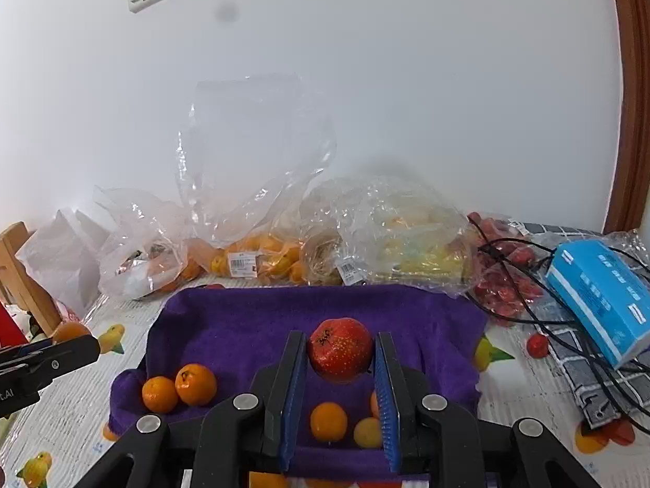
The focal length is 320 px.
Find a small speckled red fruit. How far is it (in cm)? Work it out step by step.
Pixel: (340, 343)
Edge pixels: (308, 350), (372, 350)
Span in the image = 372 − 308 = 64 px
Actual span ≈ 2.2 cm
Depth = focal length × actual span ÷ span in the image = 320 × 2.2 ÷ 64 = 11.0 cm
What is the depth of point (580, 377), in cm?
23.7
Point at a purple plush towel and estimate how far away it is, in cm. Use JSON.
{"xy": [234, 332], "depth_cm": 37.7}
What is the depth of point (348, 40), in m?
0.379
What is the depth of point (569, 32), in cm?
30.4
